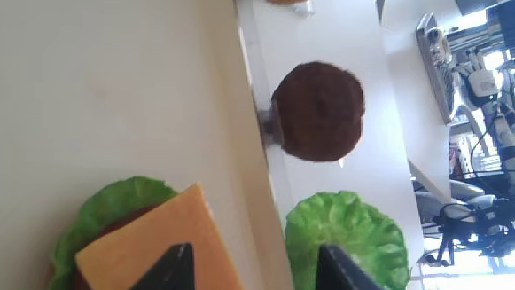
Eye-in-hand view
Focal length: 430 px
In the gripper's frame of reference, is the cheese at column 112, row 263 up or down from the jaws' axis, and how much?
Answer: down: 0.051 m
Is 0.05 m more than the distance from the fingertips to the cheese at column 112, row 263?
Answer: no
